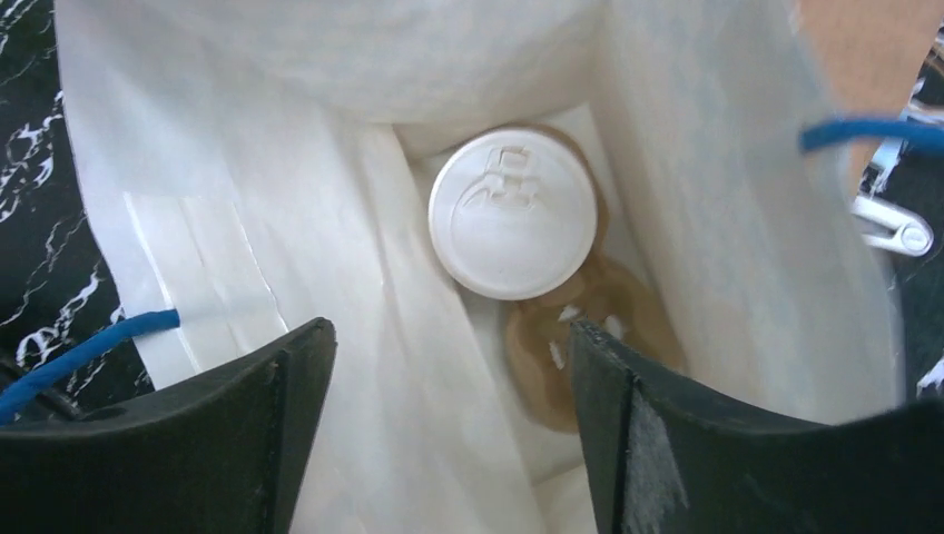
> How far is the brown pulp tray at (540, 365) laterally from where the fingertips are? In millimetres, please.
Estimate: 51 millimetres right.
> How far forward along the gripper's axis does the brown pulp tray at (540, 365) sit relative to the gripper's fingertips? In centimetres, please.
Still 6.7 centimetres.
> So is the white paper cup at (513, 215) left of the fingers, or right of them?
It's right for the white paper cup at (513, 215).
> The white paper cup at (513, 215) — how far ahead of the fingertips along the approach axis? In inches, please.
Roughly 4.0 inches ahead of the tips.
